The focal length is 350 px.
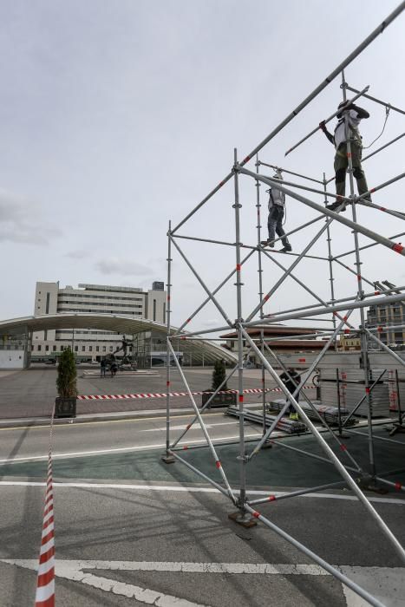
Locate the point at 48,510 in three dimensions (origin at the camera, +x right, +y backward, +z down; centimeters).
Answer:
(-190, -436, 256)

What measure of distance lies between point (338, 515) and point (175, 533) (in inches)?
87.1

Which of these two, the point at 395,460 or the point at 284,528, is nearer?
the point at 284,528

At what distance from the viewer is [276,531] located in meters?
3.83

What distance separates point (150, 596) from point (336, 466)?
2001 millimetres

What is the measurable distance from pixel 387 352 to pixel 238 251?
3.54m

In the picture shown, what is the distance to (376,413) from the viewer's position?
1285 cm

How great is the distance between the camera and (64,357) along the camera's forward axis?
43.7ft

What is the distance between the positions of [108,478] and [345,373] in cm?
949

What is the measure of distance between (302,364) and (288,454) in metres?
2.02

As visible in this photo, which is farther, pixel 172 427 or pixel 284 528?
pixel 172 427

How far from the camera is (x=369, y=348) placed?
392 inches

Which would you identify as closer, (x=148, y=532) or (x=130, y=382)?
(x=148, y=532)

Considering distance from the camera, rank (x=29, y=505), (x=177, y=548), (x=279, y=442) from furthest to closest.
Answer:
(x=279, y=442) > (x=29, y=505) > (x=177, y=548)

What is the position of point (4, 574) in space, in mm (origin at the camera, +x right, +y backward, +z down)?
(-1905, -3391, 2611)

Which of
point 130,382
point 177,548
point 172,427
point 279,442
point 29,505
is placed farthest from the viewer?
point 130,382

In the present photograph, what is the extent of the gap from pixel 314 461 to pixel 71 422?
783cm

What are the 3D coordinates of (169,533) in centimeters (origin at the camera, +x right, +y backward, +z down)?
(-40, -423, 277)

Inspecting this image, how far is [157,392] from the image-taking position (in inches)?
763

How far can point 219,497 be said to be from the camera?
212 inches

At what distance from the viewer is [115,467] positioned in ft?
22.1

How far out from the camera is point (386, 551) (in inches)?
152

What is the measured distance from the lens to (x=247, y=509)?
180 inches
